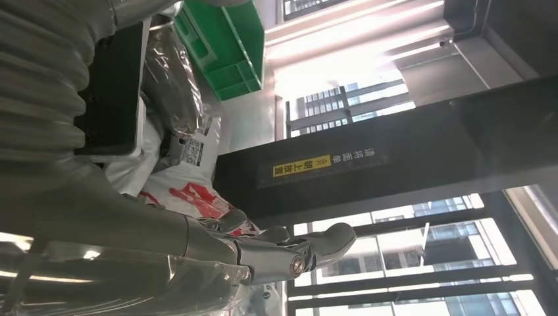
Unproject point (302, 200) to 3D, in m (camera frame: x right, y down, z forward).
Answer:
(0.036, 0.057, 0.419)

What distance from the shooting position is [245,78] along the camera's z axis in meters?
0.644

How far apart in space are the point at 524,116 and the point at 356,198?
246 mm

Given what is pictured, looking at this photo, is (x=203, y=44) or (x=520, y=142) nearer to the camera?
(x=520, y=142)

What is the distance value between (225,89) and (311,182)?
0.346 metres

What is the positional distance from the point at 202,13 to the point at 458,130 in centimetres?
49.8

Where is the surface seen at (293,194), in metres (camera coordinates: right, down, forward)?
(0.024, 0.050, 0.429)

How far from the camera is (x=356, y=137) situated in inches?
17.82

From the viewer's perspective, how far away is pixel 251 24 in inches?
31.52

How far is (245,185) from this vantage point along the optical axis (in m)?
0.468

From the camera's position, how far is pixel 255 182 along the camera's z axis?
46.5 centimetres

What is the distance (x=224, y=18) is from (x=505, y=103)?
1.639 feet

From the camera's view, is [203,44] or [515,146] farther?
[203,44]

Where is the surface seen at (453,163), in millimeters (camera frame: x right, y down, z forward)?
(231, 3, 370)

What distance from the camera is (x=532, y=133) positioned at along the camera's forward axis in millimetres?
356

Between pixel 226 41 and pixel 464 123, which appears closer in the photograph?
pixel 464 123

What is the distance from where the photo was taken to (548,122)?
0.358 metres

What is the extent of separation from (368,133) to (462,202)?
3151 millimetres

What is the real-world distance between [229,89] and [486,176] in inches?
20.44

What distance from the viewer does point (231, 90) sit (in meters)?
0.662

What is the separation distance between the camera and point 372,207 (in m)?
0.397
